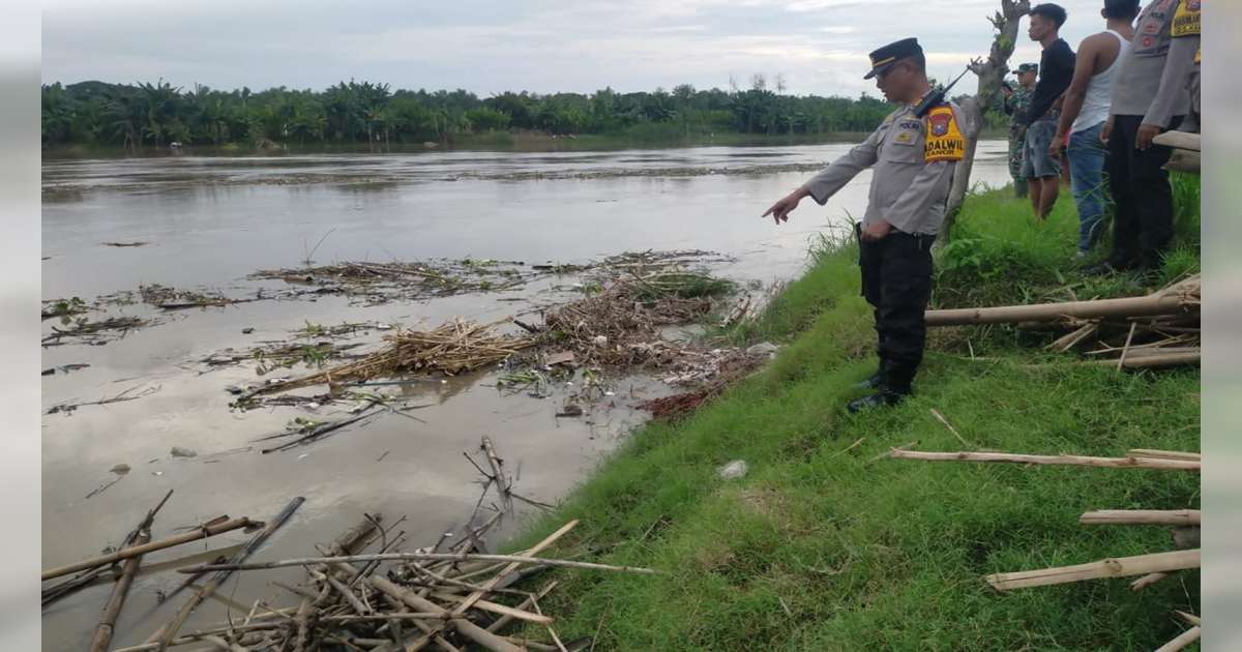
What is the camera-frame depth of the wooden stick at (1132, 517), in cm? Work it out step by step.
Opposite edges: (1079, 517), (1200, 517)
True size across the view ≈ 34.0 cm
Size in pixels = 1200 - 1079 = 121 px
Focal length ≈ 890 px
Depth = focal length * true size / size in pixels = 890 * 34.0 / 121 = 250.1 cm
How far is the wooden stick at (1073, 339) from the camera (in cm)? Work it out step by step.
Opposite edges: (1051, 351), (1098, 323)
True size across the view ≈ 27.2 cm
Size in pixels = sqrt((1098 - 1051)^2 + (351 - 323)^2) = 55 px
Depth = focal length * true size / size in pixels = 890 * 27.2 / 55 = 440.1 cm
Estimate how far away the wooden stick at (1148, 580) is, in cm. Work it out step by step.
Opposite edges: (1131, 589), (1165, 573)
True size across the view ≈ 10.4 cm
Size in pixels = sqrt((1165 - 1131)^2 + (589 - 573)^2) = 38 px
Depth = focal length * true size / size in pixels = 890 * 10.4 / 38 = 243.6 cm
